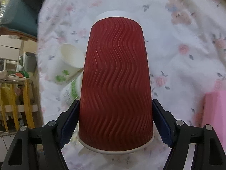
Input: Can you estimate how wide the red ribbed cup seen at [115, 85] actually is? In centimeters, please. Answer in JSON.
Output: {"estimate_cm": 6.3}
